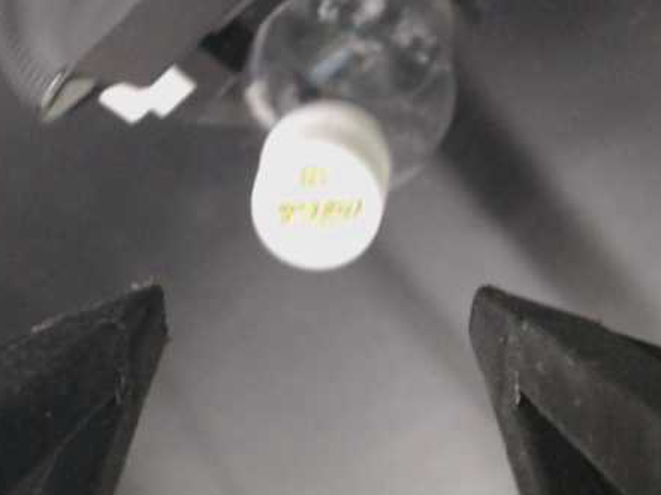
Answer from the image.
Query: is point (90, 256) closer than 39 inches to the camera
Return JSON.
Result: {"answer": true}
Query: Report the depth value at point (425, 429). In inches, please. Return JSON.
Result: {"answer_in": 18.8}
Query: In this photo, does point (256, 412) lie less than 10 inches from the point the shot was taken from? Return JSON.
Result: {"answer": false}
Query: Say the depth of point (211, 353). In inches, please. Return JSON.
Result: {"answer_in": 18.6}
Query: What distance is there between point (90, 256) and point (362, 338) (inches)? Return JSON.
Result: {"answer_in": 5.3}
